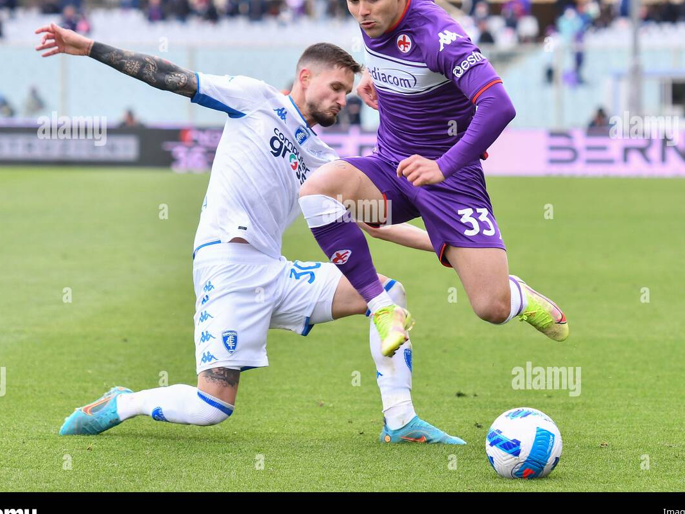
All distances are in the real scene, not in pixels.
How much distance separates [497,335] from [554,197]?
11.9 m

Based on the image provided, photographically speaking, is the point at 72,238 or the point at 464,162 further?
the point at 72,238

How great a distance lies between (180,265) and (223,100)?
24.0 feet

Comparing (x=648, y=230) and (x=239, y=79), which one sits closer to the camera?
(x=239, y=79)

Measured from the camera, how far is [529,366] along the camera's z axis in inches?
316

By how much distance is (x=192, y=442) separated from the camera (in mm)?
5963

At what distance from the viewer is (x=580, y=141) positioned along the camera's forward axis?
2569 centimetres

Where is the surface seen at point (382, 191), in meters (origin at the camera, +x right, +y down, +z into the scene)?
(0.20, -0.33, 6.01)

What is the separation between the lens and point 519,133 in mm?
26031

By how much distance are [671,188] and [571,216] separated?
5.60 meters

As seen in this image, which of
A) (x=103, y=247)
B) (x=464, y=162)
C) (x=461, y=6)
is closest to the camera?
(x=464, y=162)

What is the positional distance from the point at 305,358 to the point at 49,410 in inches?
90.1

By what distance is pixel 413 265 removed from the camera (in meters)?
13.8

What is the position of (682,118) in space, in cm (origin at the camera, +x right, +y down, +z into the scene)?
(948, -386, 3272)

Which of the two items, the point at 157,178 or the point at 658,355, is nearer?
the point at 658,355

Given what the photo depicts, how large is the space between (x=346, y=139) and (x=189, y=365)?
17197mm

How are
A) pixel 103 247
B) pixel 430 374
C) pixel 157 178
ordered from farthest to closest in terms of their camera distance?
pixel 157 178, pixel 103 247, pixel 430 374

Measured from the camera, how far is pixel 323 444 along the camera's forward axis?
5881mm

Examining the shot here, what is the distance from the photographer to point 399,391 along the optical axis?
5.99 metres

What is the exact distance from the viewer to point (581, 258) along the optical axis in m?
13.8

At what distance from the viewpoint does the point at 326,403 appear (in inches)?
273

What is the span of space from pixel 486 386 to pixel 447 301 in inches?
148

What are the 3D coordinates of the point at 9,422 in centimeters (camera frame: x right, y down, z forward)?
(-178, 88, 632)
